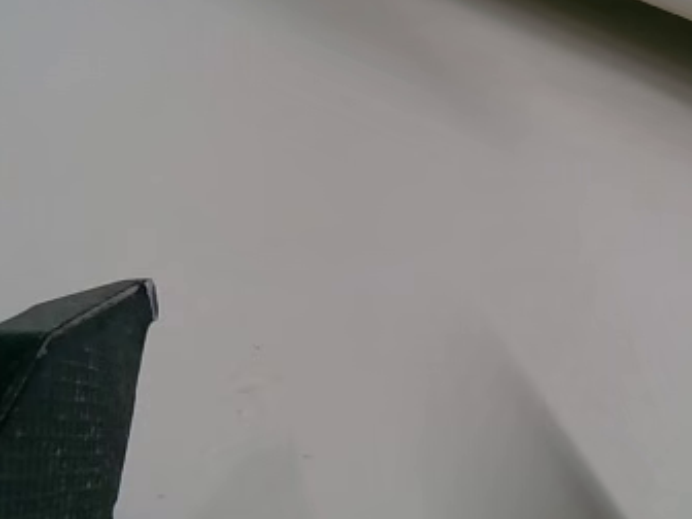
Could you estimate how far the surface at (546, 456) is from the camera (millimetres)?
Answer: 129
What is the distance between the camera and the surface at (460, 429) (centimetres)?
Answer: 13.3
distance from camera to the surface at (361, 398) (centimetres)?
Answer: 13.7
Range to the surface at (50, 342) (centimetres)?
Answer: 7.6
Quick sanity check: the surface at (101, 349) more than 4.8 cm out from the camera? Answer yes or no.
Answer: Yes.
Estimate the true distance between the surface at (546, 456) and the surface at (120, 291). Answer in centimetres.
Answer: 7.2
